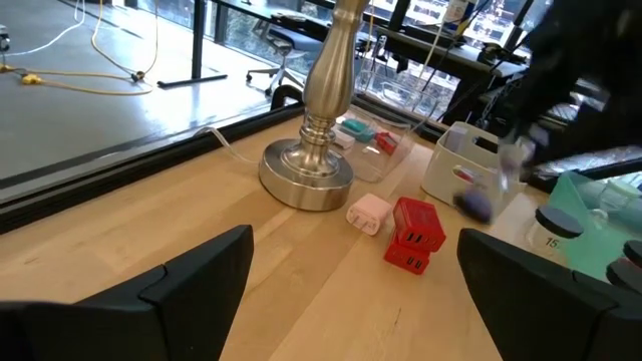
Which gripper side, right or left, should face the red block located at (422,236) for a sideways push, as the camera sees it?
right

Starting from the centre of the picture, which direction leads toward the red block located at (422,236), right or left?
right

